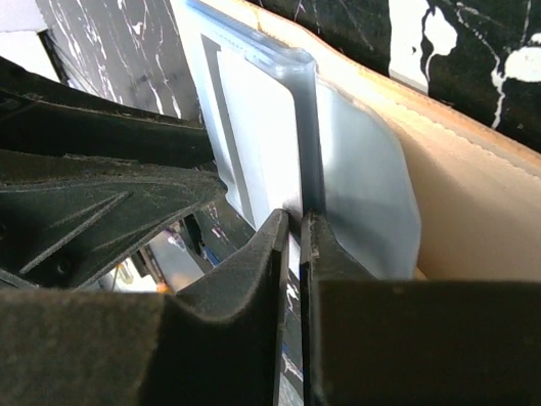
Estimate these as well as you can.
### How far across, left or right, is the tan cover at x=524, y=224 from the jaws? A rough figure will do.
right: 5 cm

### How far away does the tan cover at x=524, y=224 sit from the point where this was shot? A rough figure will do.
8 cm

